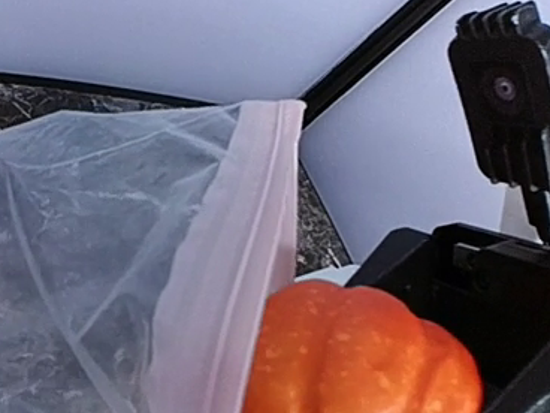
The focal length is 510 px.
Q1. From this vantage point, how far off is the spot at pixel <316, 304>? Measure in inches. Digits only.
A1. 4.5

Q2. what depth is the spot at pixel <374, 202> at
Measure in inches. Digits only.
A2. 29.3

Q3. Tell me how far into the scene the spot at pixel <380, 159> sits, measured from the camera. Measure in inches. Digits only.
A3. 29.1

